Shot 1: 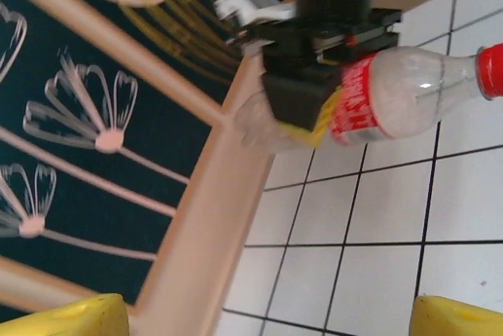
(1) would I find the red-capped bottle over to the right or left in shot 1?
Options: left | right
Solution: right
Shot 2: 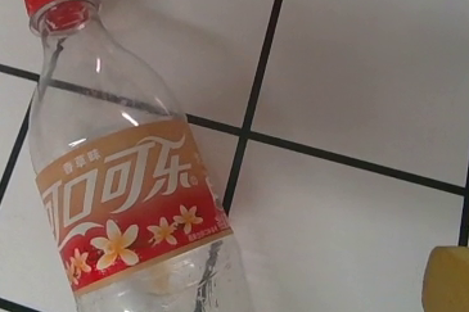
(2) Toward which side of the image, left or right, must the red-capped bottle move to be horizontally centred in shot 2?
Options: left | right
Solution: right
